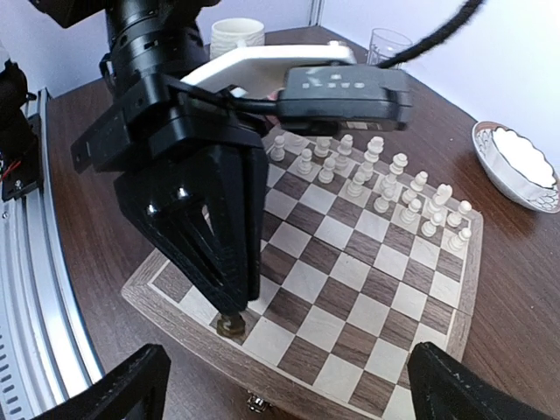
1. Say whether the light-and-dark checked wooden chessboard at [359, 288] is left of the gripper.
nope
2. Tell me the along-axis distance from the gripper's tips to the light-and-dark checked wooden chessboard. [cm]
13.3 centimeters
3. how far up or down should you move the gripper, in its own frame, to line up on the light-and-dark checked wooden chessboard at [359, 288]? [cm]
7.4 centimeters down
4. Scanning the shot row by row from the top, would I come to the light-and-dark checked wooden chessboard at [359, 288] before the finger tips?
yep
